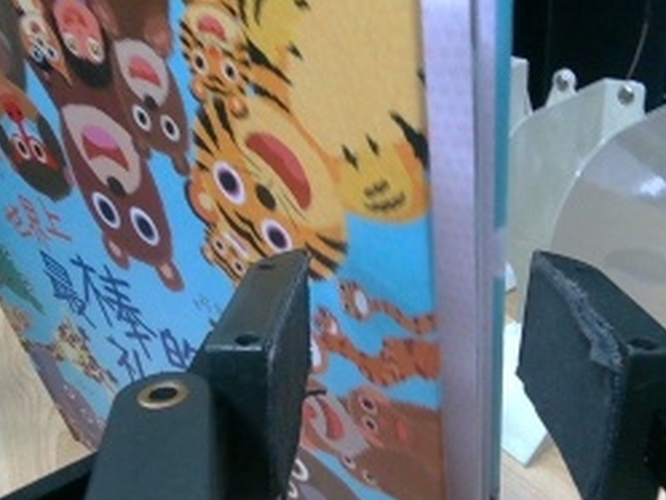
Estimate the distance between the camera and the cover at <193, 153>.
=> Roughly 13.9 centimeters.
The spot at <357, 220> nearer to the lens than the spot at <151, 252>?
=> Yes.
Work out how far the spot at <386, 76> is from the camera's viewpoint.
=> Roughly 10.0 centimeters.
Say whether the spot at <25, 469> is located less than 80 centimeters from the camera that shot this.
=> Yes.
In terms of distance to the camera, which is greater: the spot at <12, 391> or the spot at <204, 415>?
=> The spot at <12, 391>.
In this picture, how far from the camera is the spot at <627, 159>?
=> Roughly 22.8 centimeters.
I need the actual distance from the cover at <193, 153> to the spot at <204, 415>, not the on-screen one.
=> Roughly 8.7 centimeters.
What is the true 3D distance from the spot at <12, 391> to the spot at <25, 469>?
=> Roughly 8.2 centimeters.
